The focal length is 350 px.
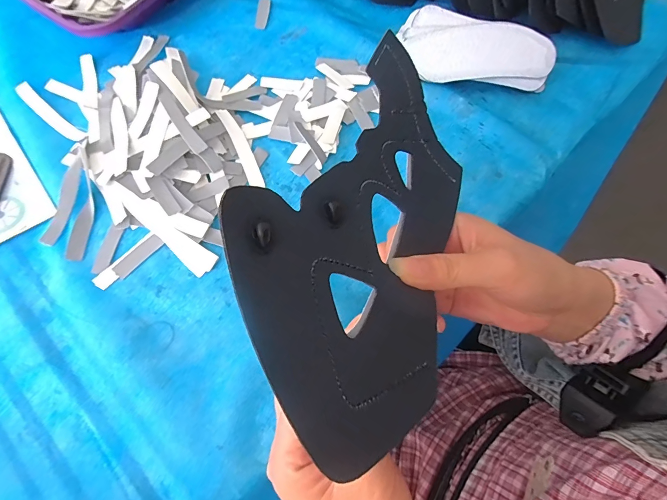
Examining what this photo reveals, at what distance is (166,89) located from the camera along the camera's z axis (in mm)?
329

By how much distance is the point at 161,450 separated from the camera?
0.248 metres

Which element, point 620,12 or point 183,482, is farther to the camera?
point 620,12

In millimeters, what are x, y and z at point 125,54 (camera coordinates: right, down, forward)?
(-230, -217, 384)

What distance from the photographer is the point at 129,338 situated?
10.68 inches

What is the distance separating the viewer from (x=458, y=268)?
0.613ft

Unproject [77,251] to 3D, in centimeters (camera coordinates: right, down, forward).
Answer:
(-22.1, 0.1, 30.0)

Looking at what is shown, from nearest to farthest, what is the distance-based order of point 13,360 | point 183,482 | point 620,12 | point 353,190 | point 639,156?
point 353,190 → point 183,482 → point 13,360 → point 620,12 → point 639,156

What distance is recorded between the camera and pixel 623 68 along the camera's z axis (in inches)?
14.81

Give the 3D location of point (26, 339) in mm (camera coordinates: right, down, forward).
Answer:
(-244, 71, 277)

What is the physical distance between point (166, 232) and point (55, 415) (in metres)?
0.157

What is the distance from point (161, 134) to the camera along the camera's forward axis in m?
0.320

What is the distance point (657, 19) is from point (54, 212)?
2.191 feet

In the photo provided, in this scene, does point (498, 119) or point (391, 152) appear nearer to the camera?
point (391, 152)

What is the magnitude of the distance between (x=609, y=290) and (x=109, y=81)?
477 mm

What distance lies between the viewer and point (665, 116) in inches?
56.56

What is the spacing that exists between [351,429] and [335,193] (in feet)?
0.360

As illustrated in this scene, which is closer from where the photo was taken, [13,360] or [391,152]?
[391,152]

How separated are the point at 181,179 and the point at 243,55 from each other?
17.0 cm

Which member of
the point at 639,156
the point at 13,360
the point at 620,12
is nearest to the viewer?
the point at 13,360

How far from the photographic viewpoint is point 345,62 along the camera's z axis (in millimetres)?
376

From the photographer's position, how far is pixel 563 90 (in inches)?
14.39

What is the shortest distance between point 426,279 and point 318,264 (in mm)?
61
